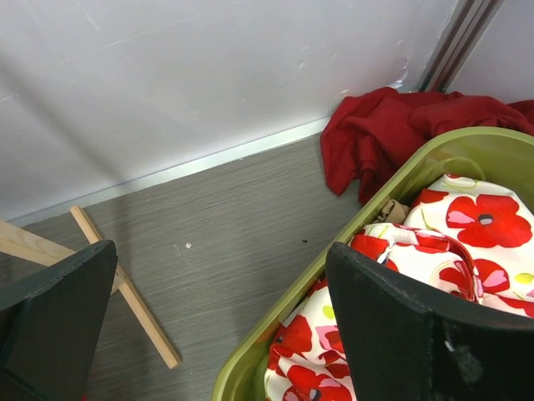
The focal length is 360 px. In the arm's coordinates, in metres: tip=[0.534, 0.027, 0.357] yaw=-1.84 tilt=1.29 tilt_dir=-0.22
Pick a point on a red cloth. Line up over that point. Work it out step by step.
Red cloth: at (385, 121)
Where the gripper would land: (269, 325)
Error right in the image ≈ 0.164 m
Error up in the image ≈ 0.236 m
Image right, in the arm's axes = (cos(yaw), sin(yaw)) = (cos(-1.84), sin(-1.84)) = (-0.266, -0.964)
Image up, in the arm's axes = (-sin(yaw), cos(yaw)) = (0.964, -0.266)
Move = error right × image right + error up × image up = 0.164 × (-0.266, -0.964) + 0.236 × (0.964, -0.266) = (0.184, -0.221) m
New position = tip + move = (0.534, 0.027) + (0.184, -0.221) = (0.718, -0.194) m
Distance to move = √(0.184² + (-0.221)²) = 0.288 m
Already lined up (within 0.02 m)? 0.288 ≥ 0.02, so no
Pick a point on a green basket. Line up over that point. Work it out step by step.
Green basket: at (496, 154)
Where the gripper would land: (269, 325)
Error right in the image ≈ 0.228 m
Error up in the image ≈ 0.132 m
Image right, in the arm's axes = (cos(yaw), sin(yaw)) = (cos(-1.84), sin(-1.84)) = (-0.266, -0.964)
Image up, in the arm's axes = (-sin(yaw), cos(yaw)) = (0.964, -0.266)
Move = error right × image right + error up × image up = 0.228 × (-0.266, -0.964) + 0.132 × (0.964, -0.266) = (0.067, -0.255) m
New position = tip + move = (0.534, 0.027) + (0.067, -0.255) = (0.601, -0.228) m
Distance to move = √(0.067² + (-0.255)²) = 0.264 m
Already lined up (within 0.02 m)? 0.264 ≥ 0.02, so no
